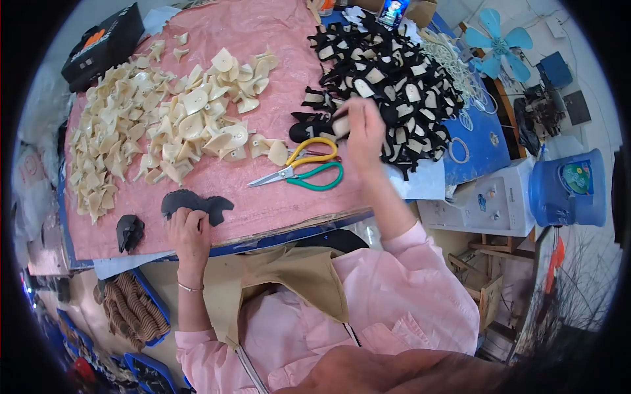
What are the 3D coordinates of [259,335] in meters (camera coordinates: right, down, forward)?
(-0.080, 0.184, 0.211)

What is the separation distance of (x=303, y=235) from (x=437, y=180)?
0.375 metres

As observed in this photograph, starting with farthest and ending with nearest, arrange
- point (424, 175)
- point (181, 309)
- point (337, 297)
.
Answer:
point (424, 175), point (181, 309), point (337, 297)

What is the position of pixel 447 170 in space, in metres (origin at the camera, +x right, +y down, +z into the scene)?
(0.353, -0.073, 0.472)

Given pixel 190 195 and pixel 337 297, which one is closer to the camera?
pixel 337 297

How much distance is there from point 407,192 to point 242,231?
1.236 feet

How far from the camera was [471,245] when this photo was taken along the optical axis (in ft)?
4.029

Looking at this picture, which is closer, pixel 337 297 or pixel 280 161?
pixel 337 297

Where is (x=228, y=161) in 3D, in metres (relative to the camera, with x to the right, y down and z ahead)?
(-0.188, -0.074, 0.385)

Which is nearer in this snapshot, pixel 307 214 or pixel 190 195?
pixel 190 195

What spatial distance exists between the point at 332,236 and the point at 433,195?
0.932ft

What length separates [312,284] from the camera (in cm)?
27.9

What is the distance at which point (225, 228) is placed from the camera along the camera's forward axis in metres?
0.379

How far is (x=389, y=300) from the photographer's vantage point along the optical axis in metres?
0.225

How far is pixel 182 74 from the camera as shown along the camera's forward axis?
35.5cm

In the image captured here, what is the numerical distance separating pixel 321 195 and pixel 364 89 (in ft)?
0.779

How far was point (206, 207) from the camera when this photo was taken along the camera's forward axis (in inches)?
13.77

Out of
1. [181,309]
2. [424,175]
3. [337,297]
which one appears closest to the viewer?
[337,297]

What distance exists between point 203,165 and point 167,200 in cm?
11.3

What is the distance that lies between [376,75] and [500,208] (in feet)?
2.265

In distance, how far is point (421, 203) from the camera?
3.527 feet

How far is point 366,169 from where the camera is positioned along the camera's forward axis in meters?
0.302

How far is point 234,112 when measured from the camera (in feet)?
1.289
